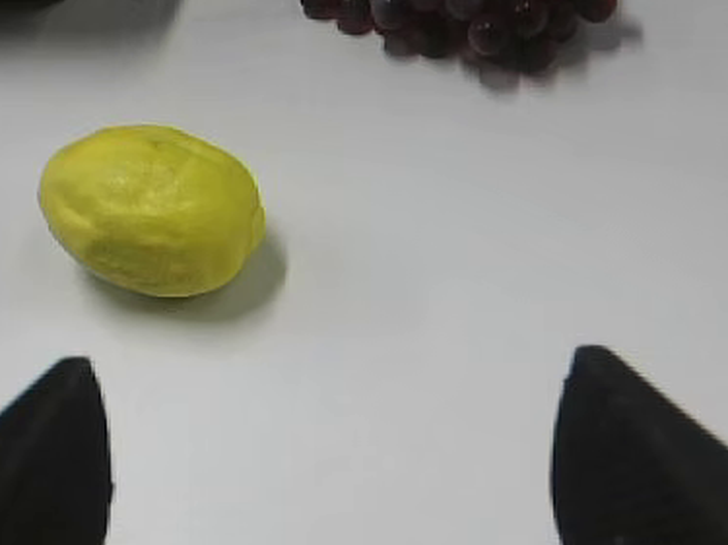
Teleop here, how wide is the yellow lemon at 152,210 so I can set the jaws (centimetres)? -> 9
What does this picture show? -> A yellow lemon and part of a bunch of dark red grapes lie on a white surface, with two dark gripper fingers at the bottom and a dark object partly visible in the top left corner.
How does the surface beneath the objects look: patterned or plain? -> Plain, with no pattern
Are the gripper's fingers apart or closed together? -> The gripper's fingers are apart.
